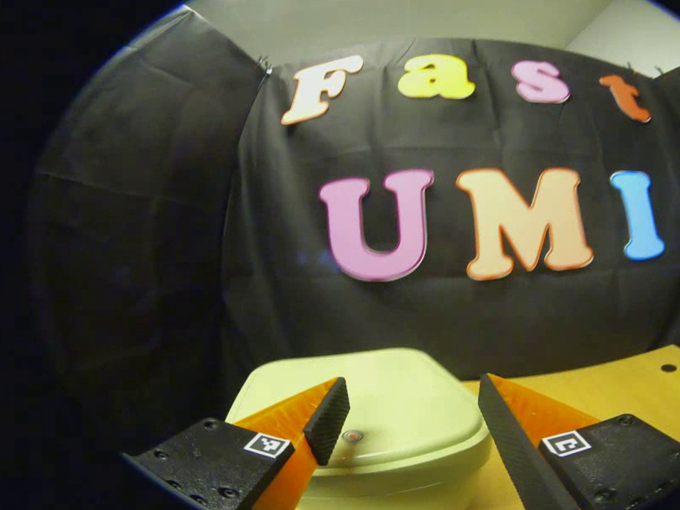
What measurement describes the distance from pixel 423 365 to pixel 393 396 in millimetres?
68

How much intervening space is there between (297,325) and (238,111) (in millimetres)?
796

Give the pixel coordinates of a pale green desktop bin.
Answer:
[392,465]

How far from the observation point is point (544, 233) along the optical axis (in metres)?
0.499

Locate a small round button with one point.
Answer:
(353, 437)

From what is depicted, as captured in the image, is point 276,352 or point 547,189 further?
point 276,352

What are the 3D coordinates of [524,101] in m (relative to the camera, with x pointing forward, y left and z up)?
(0.514, -0.484, 0.525)

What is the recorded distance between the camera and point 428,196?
613 millimetres

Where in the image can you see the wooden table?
[635, 390]

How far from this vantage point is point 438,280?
23.74 inches

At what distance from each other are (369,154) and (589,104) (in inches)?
28.15

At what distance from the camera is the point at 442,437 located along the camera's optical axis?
12.8 centimetres

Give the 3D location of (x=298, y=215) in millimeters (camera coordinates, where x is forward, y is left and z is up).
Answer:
(732, 120, 123)

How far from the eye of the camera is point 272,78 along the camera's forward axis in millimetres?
805

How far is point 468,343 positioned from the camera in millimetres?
573

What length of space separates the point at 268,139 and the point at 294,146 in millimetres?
111

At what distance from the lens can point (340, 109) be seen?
704mm

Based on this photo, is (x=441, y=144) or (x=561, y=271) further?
(x=441, y=144)

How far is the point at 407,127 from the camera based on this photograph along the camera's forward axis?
2.078 ft

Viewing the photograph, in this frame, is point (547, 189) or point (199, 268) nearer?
point (547, 189)
